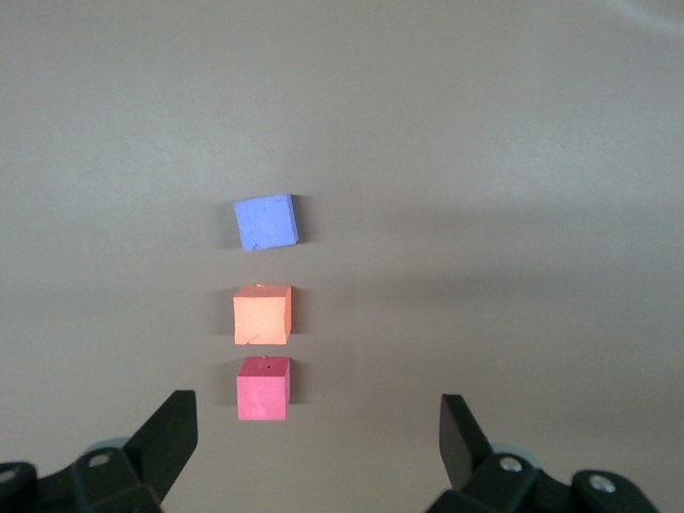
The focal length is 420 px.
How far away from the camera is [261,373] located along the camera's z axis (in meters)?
0.523

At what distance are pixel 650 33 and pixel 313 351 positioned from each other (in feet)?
1.940

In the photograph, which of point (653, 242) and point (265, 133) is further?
point (653, 242)

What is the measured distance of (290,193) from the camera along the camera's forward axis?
519 mm

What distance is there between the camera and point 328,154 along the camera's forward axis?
20.68 inches

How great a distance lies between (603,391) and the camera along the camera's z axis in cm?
59.5

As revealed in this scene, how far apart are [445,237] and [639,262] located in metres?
0.275

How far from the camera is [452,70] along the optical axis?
1.684 ft

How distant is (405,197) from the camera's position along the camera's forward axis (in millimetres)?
538

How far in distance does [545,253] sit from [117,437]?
64.8cm

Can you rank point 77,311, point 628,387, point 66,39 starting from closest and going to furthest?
point 66,39 < point 77,311 < point 628,387

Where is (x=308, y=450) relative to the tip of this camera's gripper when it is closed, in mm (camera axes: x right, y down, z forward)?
(-43, 210, 429)

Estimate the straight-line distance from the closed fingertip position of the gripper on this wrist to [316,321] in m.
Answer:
0.399

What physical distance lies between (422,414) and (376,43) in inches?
19.62

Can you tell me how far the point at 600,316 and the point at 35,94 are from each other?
790 mm

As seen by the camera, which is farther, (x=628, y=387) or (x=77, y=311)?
(x=628, y=387)

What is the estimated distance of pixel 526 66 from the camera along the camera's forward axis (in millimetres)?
516

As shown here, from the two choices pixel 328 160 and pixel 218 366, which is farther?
pixel 218 366

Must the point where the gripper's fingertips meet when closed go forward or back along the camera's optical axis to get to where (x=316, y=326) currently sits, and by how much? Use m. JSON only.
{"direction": "forward", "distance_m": 0.399}

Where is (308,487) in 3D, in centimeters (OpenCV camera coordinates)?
(-5.4, 33.3, 60.3)

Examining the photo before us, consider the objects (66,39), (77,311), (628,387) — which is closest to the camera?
(66,39)

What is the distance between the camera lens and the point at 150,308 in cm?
55.1

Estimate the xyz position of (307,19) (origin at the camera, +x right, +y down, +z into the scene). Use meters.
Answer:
(-0.046, -0.292, 0.498)

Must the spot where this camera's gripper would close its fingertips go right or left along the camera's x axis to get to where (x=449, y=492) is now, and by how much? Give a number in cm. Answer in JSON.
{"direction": "right", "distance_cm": 3.3}

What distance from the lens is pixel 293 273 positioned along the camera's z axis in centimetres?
55.0

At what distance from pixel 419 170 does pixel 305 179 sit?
0.147m

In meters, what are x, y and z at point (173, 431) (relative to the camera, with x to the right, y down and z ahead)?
(-0.054, 0.054, 0.130)
